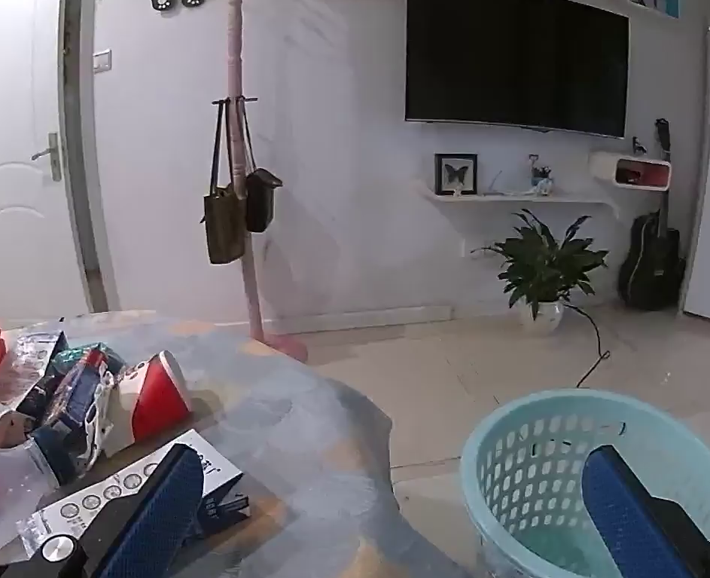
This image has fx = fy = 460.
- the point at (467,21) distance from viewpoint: 60.2 in
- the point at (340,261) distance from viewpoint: 74.5 in
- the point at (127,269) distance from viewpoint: 69.7 in
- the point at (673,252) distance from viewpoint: 77.1 in
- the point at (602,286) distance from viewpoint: 82.1 in
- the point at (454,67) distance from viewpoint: 63.0 in
